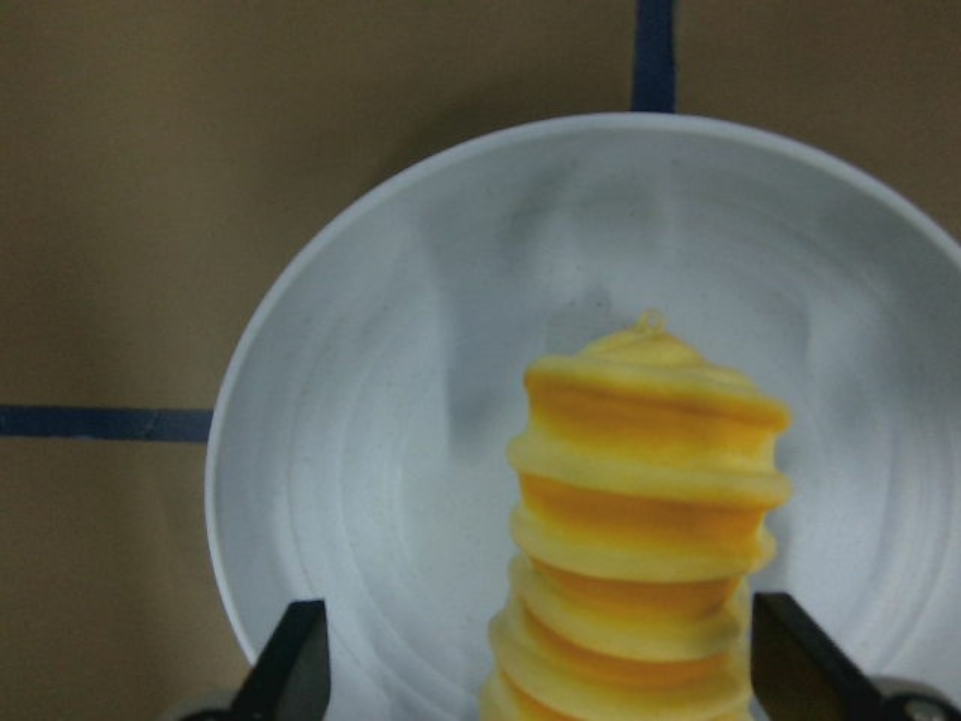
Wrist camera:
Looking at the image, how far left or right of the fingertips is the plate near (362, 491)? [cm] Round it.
5 centimeters to the left
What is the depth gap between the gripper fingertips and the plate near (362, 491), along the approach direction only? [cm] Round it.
roughly 4 centimeters
